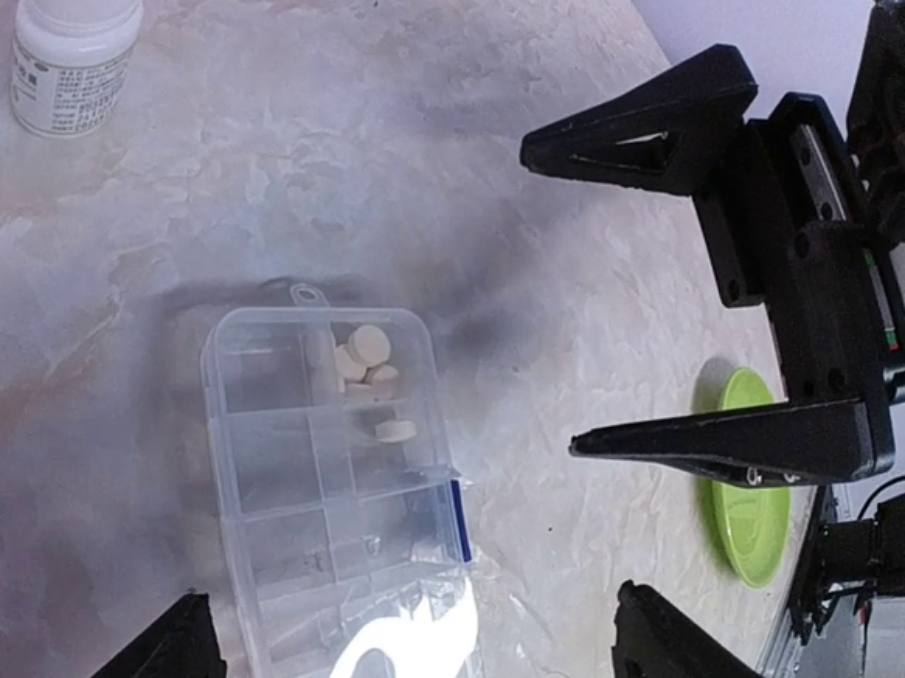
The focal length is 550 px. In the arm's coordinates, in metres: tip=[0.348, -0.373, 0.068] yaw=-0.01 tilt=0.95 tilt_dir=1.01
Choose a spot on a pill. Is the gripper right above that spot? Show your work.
Pill: pixel (368, 346)
Spot straight below the gripper: (290, 589)
Gap right in the picture ≈ 0.020 m
Gap up in the picture ≈ 0.072 m
Picture right, in the arm's axes = (cos(yaw), sin(yaw)) = (cos(-0.01), sin(-0.01)) = (1.000, -0.010)
Picture up, in the arm's axes = (-sin(yaw), cos(yaw)) = (0.010, 1.000)
Move = gap right × picture right + gap up × picture up = 0.020 × (1.000, -0.010) + 0.072 × (0.010, 1.000) = (0.021, 0.072) m
Goal = tip + move = (0.348, -0.373) + (0.021, 0.072) = (0.369, -0.301) m
Length of the move = √(0.021² + 0.072²) = 0.075 m
Lined up (within 0.02 m)? 0.075 ≥ 0.02, so no
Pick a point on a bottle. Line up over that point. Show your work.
Bottle: pixel (78, 25)
Spot straight below the gripper: (290, 589)
Gap right in the picture ≈ -0.082 m
Gap up in the picture ≈ 0.119 m
Picture right, in the arm's axes = (cos(yaw), sin(yaw)) = (cos(-0.01), sin(-0.01)) = (1.000, -0.010)
Picture up, in the arm's axes = (-sin(yaw), cos(yaw)) = (0.010, 1.000)
Move = gap right × picture right + gap up × picture up = -0.082 × (1.000, -0.010) + 0.119 × (0.010, 1.000) = (-0.081, 0.120) m
Goal = tip + move = (0.348, -0.373) + (-0.081, 0.120) = (0.267, -0.253) m
Length of the move = √((-0.081)² + 0.120²) = 0.145 m
Lined up before moving (within 0.02 m)? 0.145 ≥ 0.02, so no
